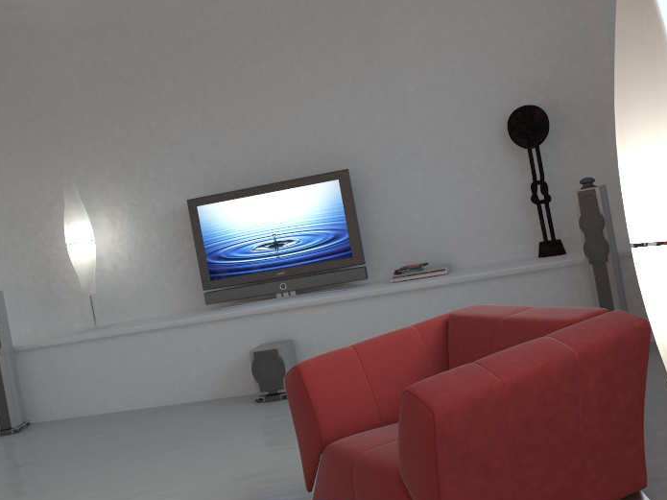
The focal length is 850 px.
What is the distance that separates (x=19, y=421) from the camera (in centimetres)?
676

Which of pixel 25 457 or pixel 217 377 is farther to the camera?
pixel 217 377

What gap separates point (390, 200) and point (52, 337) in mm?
3019

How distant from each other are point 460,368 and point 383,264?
412 centimetres

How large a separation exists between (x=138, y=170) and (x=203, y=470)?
3.35 metres

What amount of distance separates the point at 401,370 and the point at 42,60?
5.24m

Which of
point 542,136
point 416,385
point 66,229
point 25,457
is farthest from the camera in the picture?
point 66,229

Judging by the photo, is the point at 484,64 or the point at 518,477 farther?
the point at 484,64

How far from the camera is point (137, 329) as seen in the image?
666 cm

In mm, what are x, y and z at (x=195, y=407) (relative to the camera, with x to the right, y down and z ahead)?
(-1036, 1178, 6424)

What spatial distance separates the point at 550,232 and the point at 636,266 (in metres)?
4.43

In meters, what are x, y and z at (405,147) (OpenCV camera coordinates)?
(0.57, -0.81, 6.70)

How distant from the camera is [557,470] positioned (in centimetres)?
276

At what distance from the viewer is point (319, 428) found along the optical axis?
331 cm

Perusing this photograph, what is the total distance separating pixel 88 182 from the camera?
7369 mm

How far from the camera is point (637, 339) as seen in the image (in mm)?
2873

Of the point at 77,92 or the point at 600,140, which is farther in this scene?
the point at 77,92

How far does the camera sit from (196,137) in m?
7.10

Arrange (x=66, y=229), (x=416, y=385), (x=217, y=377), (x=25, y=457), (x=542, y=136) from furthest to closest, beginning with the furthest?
(x=66, y=229) > (x=217, y=377) > (x=542, y=136) > (x=25, y=457) > (x=416, y=385)

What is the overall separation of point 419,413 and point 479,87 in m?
4.41

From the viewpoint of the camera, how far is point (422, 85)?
21.7 feet

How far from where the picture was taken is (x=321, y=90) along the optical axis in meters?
6.82

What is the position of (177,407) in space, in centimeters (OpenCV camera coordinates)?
(-120, 120, 655)
